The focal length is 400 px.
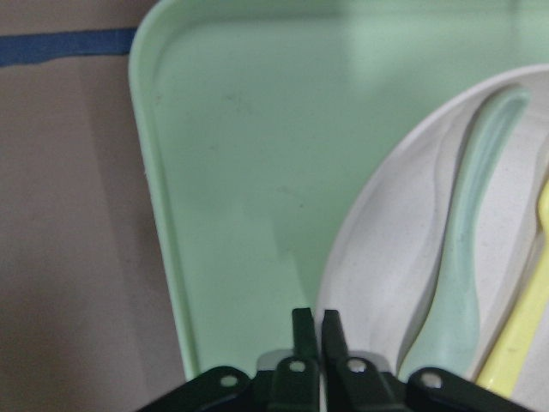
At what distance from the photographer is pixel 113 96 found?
0.19 meters

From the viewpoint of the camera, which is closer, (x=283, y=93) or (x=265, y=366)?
(x=265, y=366)

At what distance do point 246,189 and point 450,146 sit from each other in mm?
100

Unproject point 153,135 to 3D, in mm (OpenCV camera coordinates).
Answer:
(-61, -34, 190)

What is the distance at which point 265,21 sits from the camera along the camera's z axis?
0.19 m

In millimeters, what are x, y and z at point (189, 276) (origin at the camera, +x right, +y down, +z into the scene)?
(-47, 36, 206)

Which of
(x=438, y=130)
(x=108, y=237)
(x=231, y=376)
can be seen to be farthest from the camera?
(x=108, y=237)

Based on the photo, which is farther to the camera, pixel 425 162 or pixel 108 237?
pixel 108 237

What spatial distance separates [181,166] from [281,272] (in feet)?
0.26

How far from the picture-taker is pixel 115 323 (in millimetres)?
203

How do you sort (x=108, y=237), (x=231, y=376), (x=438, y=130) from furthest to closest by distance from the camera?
(x=108, y=237) > (x=438, y=130) > (x=231, y=376)

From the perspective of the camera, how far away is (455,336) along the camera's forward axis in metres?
0.20

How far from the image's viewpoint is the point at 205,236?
0.21 m

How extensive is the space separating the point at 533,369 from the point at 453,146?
13.7 cm

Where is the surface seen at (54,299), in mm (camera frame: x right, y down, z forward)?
(-109, 45, 191)

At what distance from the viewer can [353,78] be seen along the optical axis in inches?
8.08

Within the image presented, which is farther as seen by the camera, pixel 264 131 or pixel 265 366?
pixel 264 131

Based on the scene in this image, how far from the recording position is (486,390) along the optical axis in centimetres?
9.8

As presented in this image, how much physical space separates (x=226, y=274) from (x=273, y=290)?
0.03 m

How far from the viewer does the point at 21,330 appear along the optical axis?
0.621ft

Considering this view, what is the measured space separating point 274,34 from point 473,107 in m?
0.10

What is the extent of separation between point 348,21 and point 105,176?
0.14 m

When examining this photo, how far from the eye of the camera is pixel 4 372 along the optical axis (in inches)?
7.49
